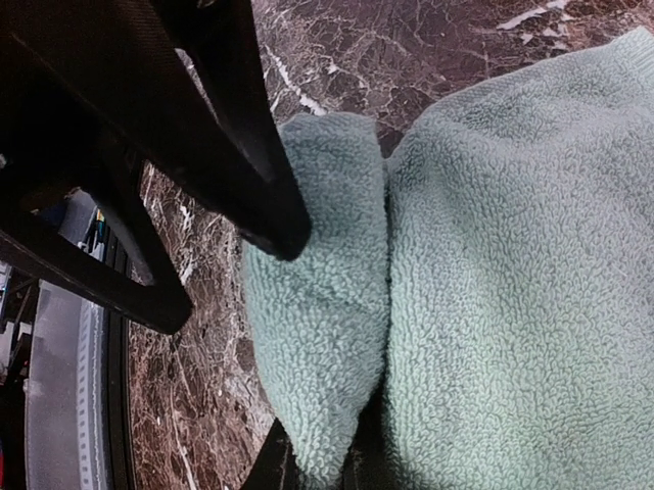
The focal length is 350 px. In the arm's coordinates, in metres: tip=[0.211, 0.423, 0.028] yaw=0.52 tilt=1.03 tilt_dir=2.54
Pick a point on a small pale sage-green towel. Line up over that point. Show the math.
Small pale sage-green towel: pixel (518, 368)
Going straight down, the gripper lands at: (318, 423)
Gap right in the image: about 0.056 m
Gap up in the image: about 0.011 m
Image right, in the arm's axes = (cos(yaw), sin(yaw)) = (cos(0.52), sin(0.52)) = (0.868, 0.497)
Image up, in the arm's axes = (-sin(yaw), cos(yaw)) = (-0.497, 0.868)
Move = gap right * image right + gap up * image up = 0.056 * (0.868, 0.497) + 0.011 * (-0.497, 0.868) = (0.043, 0.037) m
Target = tip + move = (0.211, 0.423) + (0.043, 0.037) = (0.254, 0.460) m
Length of the move = sqrt(0.043^2 + 0.037^2) = 0.057 m
Lined up before moving (within 0.02 m)? 0.057 >= 0.02, so no
